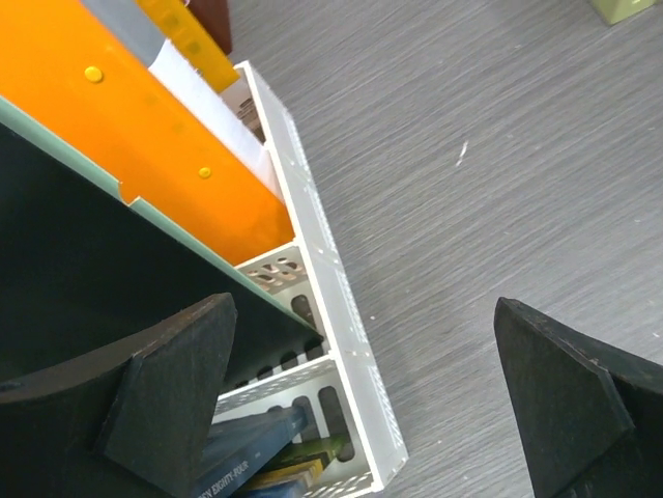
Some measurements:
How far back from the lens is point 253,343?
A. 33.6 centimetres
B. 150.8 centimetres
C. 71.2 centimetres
A. 33.6 centimetres

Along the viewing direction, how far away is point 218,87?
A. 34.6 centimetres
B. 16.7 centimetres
A. 34.6 centimetres

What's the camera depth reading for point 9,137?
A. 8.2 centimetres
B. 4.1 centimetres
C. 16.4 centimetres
C. 16.4 centimetres

